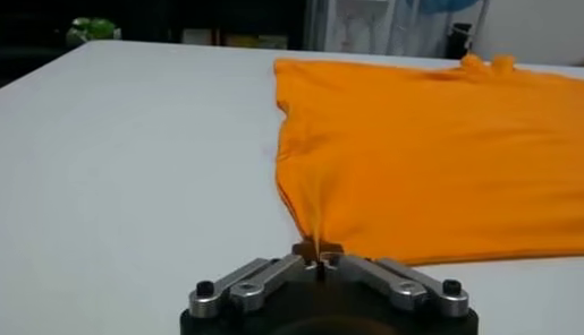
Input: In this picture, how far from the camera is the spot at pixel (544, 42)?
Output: 211.9cm
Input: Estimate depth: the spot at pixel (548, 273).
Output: 22.3cm
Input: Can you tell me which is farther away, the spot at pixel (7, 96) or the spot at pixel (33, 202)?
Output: the spot at pixel (7, 96)
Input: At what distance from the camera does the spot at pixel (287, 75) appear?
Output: 51.6cm
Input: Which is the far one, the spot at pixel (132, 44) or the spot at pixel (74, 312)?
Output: the spot at pixel (132, 44)
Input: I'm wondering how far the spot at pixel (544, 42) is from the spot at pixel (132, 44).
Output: 236.1cm
